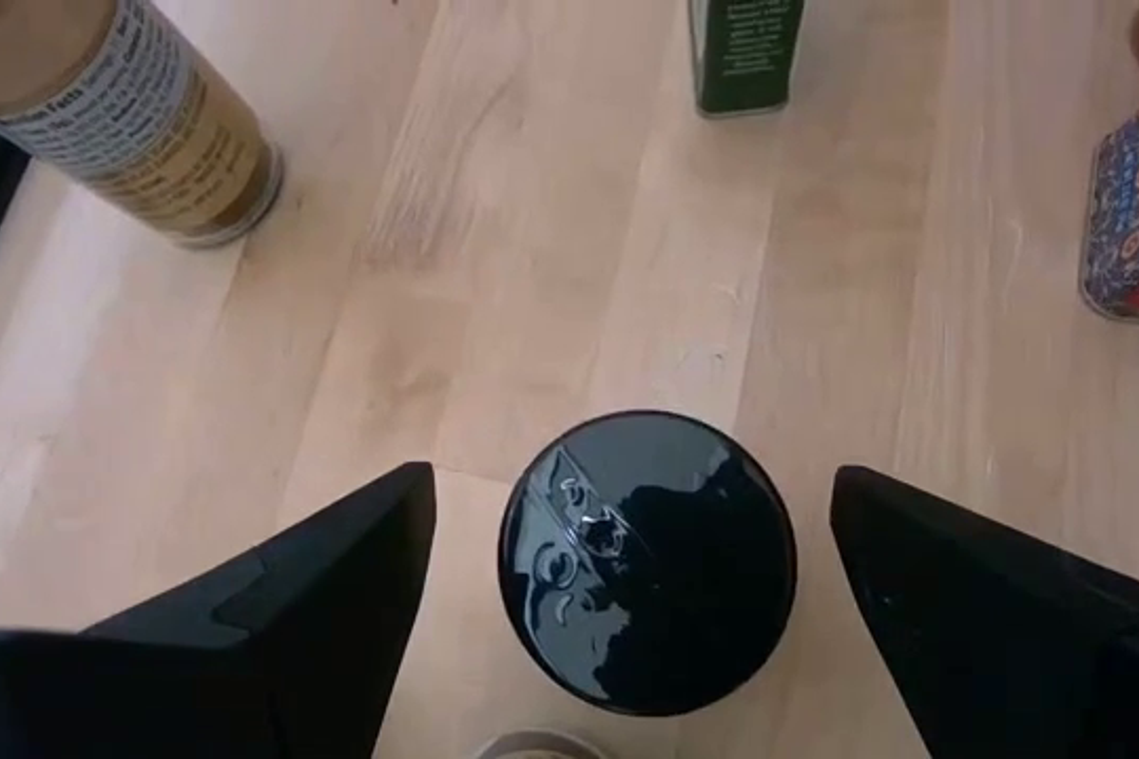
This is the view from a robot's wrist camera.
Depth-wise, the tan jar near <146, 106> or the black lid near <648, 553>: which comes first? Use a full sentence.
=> In the comparison between the tan jar near <146, 106> and the black lid near <648, 553>, the closer to the camera is the black lid.
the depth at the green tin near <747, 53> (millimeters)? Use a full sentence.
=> The distance from the camera to the green tin near <747, 53> is 210 millimeters.
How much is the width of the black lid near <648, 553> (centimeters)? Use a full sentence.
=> Measured across, the black lid near <648, 553> comes to 4.4 centimeters.
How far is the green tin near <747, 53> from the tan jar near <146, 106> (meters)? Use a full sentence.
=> The green tin near <747, 53> and the tan jar near <146, 106> sit about 0.179 meters from each other.
